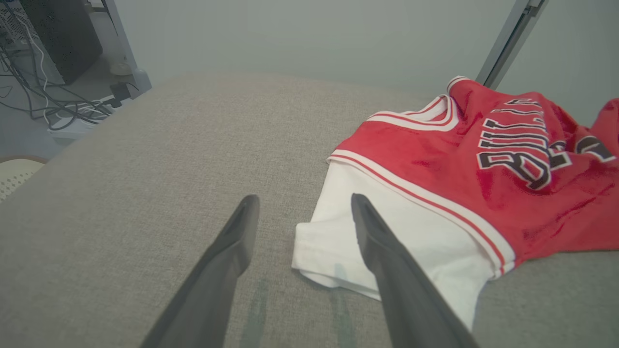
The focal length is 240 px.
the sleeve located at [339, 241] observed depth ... 16.4 cm
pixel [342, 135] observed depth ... 26.4 cm
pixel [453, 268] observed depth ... 15.5 cm
